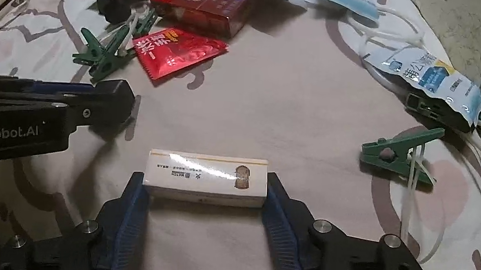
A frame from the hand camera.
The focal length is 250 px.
Q: How much jaw opening does the small white matchbox located at (205, 179) require? A rough figure will do. Tell me briefly.
A: Around 2 centimeters across.
Q: How much does the small white matchbox located at (205, 179) measure along its longest side? A rough figure will do. Tell me briefly.
A: Estimated 6 centimeters.
Q: From this vantage point, how far off is the bed sheet located at (284, 98)? A rough figure will do. Tell me briefly.
A: 15 centimeters.
Q: Find the distance between the small white matchbox located at (205, 179) and the bed sheet located at (284, 98). A rough figure will do. Tell me briefly.
A: Best guess: 8 centimeters.
